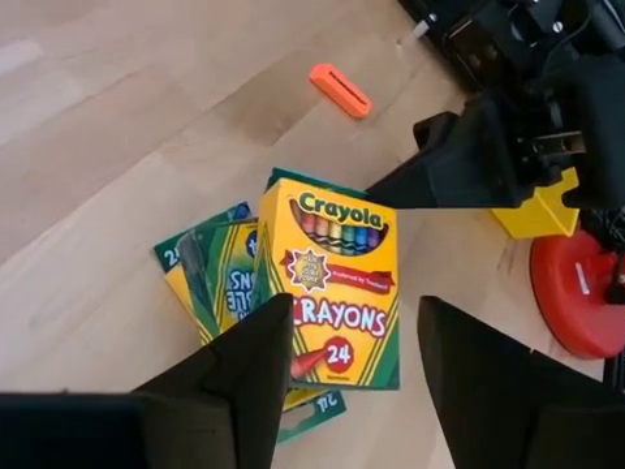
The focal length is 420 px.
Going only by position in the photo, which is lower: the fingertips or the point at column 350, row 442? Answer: the point at column 350, row 442
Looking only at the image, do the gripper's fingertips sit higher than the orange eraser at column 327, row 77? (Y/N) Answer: N
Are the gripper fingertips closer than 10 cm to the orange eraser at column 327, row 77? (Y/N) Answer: N
